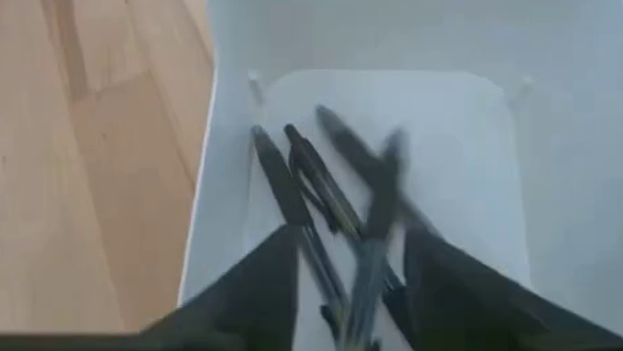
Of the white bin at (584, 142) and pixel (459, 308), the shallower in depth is pixel (459, 308).
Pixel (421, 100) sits 220 mm from the camera.
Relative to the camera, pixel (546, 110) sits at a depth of 186 mm.
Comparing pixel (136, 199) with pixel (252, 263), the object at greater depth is pixel (136, 199).
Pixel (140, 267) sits 204 mm from the camera.
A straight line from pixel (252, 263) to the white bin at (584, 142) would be 133 mm long.
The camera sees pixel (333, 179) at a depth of 207 mm.
